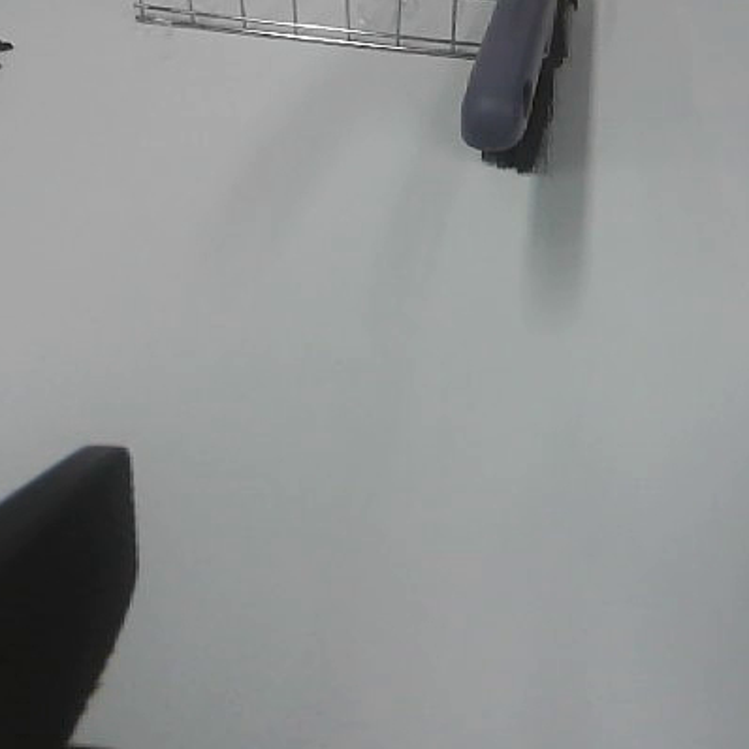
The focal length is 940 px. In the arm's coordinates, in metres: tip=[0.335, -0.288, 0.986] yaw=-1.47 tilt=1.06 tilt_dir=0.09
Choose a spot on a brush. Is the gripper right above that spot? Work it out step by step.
Brush: pixel (522, 25)
Going straight down, the gripper lands: below the image
Gap right in the image ≈ 0.045 m
Gap up in the image ≈ 0.321 m
Image right, in the arm's axes = (cos(yaw), sin(yaw)) = (cos(-1.47), sin(-1.47)) = (0.101, -0.995)
Image up, in the arm's axes = (-sin(yaw), cos(yaw)) = (0.995, 0.101)
Move = gap right × image right + gap up × image up = 0.045 × (0.101, -0.995) + 0.321 × (0.995, 0.101) = (0.324, -0.012) m
Goal = tip + move = (0.335, -0.288) + (0.324, -0.012) = (0.659, -0.300) m
Length of the move = √(0.324² + (-0.012)²) = 0.324 m
Lined up (within 0.02 m)? 0.324 ≥ 0.02, so no
